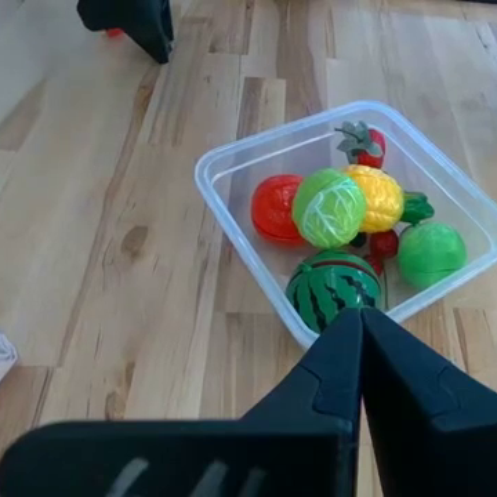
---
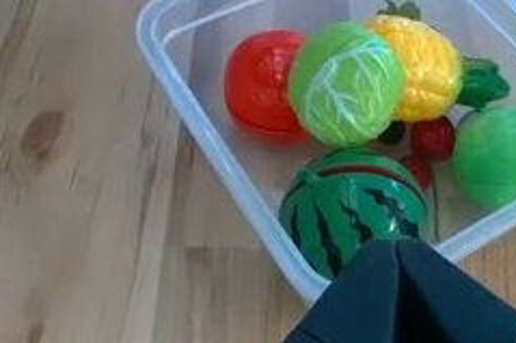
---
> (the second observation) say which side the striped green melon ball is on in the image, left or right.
right
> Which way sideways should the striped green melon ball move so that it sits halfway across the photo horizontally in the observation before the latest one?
left
